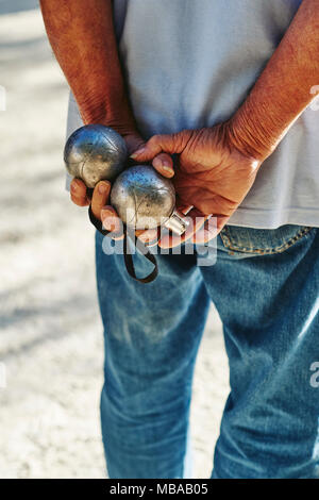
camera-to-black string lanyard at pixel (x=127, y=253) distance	1086 mm
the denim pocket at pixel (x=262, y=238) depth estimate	1064 mm
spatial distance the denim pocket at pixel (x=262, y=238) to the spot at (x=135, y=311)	255 mm
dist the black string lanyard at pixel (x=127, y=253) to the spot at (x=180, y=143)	155 mm
